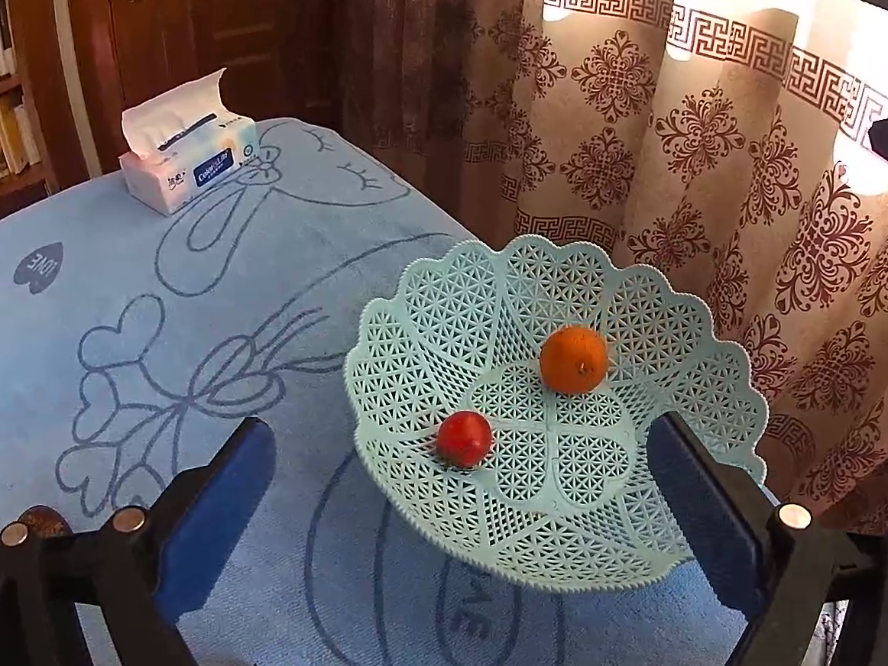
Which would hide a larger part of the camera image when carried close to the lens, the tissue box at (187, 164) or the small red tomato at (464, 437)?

The tissue box

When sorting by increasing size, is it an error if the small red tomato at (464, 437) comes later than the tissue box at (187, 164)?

Yes

